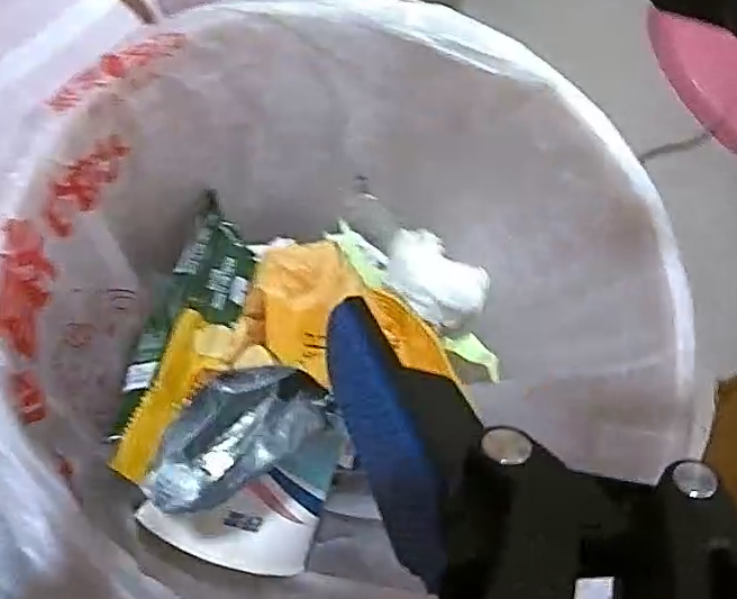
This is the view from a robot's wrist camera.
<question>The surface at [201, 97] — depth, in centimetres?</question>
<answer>28.2 centimetres</answer>
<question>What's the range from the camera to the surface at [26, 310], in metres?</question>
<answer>0.227 metres</answer>
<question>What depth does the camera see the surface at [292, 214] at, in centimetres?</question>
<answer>40.1 centimetres</answer>
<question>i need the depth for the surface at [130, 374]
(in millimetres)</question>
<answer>311 millimetres</answer>
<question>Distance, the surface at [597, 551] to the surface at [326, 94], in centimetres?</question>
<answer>27.3 centimetres</answer>
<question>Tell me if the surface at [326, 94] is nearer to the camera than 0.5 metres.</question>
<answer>yes</answer>
